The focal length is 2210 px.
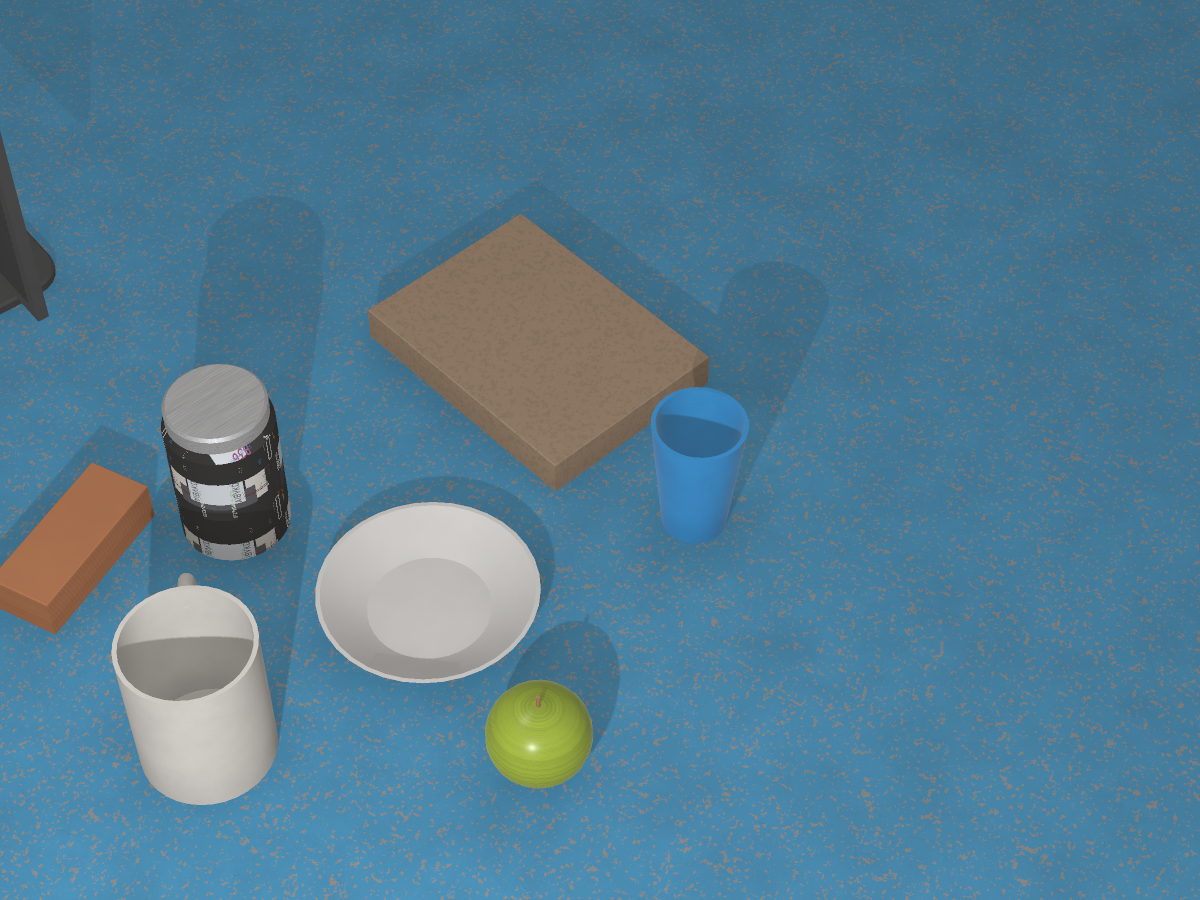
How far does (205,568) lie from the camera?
1510 millimetres

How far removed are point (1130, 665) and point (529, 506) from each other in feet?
1.38

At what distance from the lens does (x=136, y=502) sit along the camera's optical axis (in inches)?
59.35

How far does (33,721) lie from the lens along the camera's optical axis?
4.689 feet

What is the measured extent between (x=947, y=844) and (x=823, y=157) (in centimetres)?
63.1

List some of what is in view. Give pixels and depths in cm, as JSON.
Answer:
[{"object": "cup", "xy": [694, 480], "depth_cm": 146.3}, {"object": "jar", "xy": [225, 461], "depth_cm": 143.0}]

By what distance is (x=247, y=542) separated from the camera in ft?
4.91

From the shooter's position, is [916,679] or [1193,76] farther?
[1193,76]

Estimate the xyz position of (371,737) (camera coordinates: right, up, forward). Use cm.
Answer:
(-14.7, -18.5, 142.3)

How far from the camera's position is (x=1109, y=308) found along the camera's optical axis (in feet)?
5.50

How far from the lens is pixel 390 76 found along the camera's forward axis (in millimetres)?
1843

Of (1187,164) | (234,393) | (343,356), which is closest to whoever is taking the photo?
(234,393)

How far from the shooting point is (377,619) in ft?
4.85

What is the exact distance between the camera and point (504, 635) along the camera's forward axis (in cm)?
145.7

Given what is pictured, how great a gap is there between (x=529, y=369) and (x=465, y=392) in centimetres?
5.0

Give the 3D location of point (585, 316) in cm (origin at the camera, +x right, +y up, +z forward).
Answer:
(-1.1, 9.8, 162.5)

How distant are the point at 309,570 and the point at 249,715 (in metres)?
0.18
